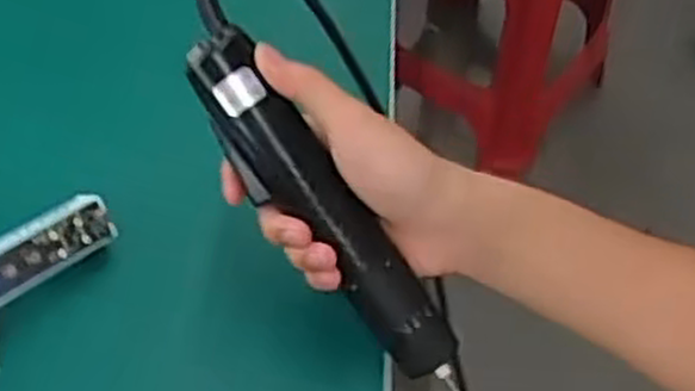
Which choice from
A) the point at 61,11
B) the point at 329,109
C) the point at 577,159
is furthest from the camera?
the point at 577,159

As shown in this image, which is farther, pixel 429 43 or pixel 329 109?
pixel 429 43

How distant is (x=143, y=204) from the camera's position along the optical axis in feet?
2.323

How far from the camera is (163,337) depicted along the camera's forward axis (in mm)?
553

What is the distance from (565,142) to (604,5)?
0.835ft

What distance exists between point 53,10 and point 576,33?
115.8 cm

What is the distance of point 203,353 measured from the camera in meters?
0.550

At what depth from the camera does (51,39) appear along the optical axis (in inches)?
26.91

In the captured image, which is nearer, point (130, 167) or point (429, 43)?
point (130, 167)

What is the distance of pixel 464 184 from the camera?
0.459m

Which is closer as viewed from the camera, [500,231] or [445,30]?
[500,231]

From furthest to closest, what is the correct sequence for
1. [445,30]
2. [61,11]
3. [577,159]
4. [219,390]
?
[445,30]
[577,159]
[61,11]
[219,390]

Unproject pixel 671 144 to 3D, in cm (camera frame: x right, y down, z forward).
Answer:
(56.2, -8.7, 164.4)

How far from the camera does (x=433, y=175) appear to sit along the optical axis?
1.489 ft

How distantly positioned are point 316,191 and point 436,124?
1137mm

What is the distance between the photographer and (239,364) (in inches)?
21.43

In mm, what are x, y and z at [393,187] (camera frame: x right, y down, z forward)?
(22, -4, 449)

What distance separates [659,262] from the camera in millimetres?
480

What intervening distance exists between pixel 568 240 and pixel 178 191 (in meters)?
0.350

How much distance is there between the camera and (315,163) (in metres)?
0.466

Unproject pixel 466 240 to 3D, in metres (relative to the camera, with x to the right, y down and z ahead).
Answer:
(0.058, 0.022, 0.458)

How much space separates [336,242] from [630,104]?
4.327 feet

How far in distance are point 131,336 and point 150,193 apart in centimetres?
18.9
